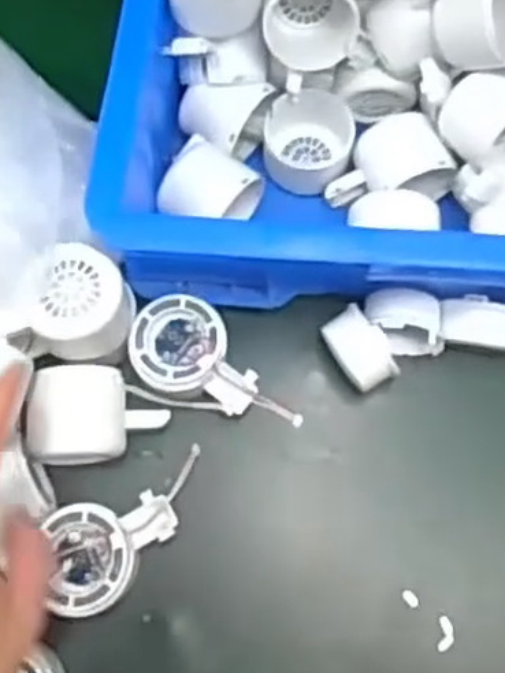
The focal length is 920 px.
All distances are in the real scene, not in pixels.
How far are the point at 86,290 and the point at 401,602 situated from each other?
267mm

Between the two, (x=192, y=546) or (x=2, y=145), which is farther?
(x=192, y=546)

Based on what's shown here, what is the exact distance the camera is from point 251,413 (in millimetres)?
588

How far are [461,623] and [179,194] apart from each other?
31.1 centimetres

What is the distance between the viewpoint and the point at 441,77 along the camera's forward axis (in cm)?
56.2

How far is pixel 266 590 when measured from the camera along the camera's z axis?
0.573 m

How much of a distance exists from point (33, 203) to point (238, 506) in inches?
8.76

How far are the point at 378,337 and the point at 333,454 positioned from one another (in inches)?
3.23

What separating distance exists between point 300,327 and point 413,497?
0.127 metres

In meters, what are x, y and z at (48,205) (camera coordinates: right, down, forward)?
(-0.112, -0.072, 0.505)

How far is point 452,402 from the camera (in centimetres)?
59.7

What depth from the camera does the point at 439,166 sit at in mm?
564

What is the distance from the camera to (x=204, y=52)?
563mm

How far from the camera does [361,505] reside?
1.920ft

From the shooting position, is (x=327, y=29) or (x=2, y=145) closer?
(x=2, y=145)

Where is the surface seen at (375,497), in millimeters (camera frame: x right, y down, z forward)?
(77, 99, 586)

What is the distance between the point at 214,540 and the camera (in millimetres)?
576

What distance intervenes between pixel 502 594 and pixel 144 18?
16.06 inches

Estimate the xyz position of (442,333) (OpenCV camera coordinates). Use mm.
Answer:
(121, -2, 581)

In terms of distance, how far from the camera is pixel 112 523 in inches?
21.34
